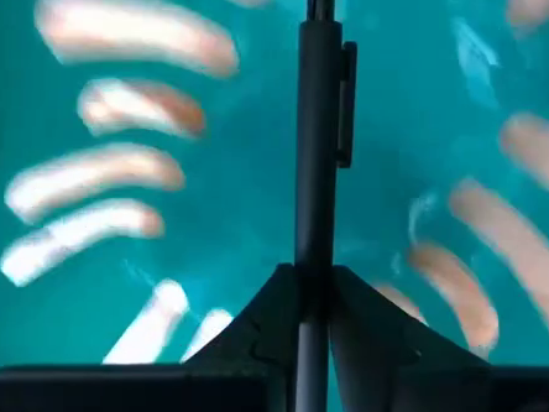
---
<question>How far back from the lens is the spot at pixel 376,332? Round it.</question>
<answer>Around 7 cm.</answer>
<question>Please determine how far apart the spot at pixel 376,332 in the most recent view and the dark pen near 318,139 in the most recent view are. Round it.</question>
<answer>Around 4 cm.</answer>
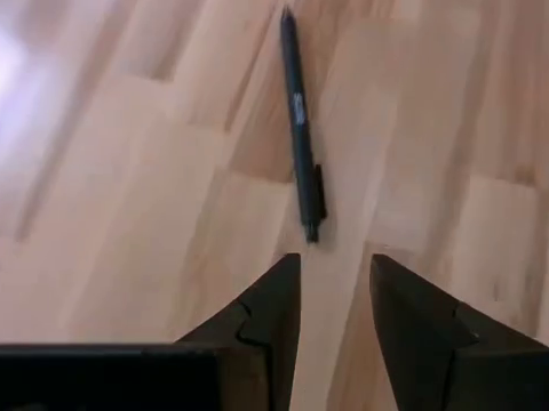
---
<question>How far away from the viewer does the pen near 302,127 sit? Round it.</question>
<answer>Around 20 cm.</answer>
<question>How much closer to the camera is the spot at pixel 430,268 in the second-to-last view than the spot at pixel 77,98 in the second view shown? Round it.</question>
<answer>8 cm.</answer>
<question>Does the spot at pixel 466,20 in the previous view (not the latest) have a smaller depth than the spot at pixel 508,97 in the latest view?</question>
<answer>Yes.</answer>
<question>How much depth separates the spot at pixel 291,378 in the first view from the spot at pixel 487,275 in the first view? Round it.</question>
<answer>Around 9 cm.</answer>
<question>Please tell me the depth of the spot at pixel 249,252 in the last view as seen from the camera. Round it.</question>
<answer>Around 19 cm.</answer>
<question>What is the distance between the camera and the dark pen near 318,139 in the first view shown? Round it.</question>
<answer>Around 9 cm.</answer>
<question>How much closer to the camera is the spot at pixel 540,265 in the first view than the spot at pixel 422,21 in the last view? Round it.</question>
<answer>7 cm.</answer>
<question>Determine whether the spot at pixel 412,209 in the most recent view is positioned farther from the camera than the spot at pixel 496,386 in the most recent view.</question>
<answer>Yes.</answer>
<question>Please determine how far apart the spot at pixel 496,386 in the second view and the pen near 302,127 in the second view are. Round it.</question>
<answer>Around 17 cm.</answer>
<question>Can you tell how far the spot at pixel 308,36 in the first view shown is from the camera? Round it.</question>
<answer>Around 9 cm.</answer>
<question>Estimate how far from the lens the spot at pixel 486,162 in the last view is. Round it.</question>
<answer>Around 18 cm.</answer>
